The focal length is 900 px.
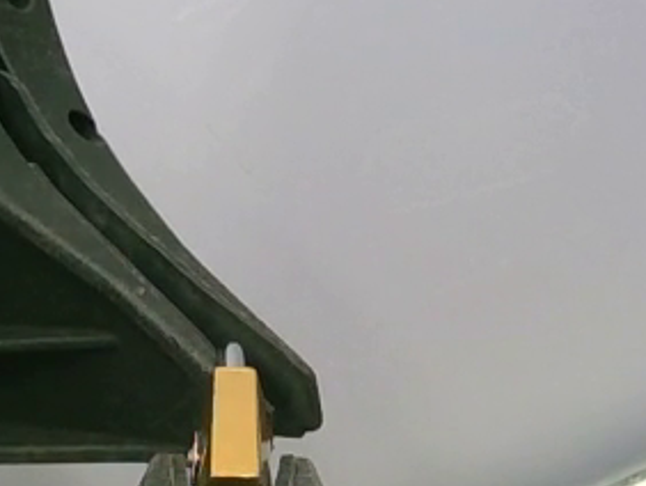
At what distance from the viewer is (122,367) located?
164 millimetres

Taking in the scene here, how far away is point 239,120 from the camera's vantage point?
64.3 centimetres

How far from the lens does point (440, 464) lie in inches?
31.86

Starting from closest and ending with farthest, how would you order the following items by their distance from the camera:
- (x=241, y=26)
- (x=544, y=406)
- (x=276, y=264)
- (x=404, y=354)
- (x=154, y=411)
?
(x=154, y=411) → (x=241, y=26) → (x=276, y=264) → (x=404, y=354) → (x=544, y=406)

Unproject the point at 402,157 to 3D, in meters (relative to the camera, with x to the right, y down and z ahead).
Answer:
(0.058, -0.062, 0.693)

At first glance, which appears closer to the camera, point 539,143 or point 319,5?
point 319,5

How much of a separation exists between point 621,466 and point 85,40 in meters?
0.639

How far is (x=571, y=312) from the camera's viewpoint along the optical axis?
796 mm

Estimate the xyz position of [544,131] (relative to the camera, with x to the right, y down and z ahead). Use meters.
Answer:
(0.171, -0.084, 0.725)

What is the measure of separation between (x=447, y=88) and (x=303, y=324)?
8.22 inches

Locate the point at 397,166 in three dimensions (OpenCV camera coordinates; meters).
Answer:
(0.055, -0.056, 0.694)

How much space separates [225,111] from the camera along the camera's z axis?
0.638 metres

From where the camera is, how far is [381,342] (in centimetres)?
74.5

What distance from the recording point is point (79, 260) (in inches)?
6.36

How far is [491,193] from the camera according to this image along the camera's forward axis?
2.389ft

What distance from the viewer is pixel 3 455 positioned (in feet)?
0.567

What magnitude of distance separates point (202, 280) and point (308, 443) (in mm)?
608

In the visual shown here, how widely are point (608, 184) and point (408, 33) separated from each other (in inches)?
8.82

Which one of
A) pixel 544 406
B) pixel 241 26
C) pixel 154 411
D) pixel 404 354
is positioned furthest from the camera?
pixel 544 406

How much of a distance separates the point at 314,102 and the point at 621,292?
339mm

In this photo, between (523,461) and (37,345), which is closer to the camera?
(37,345)

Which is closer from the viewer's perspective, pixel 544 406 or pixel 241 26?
pixel 241 26

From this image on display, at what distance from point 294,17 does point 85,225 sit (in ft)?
1.583
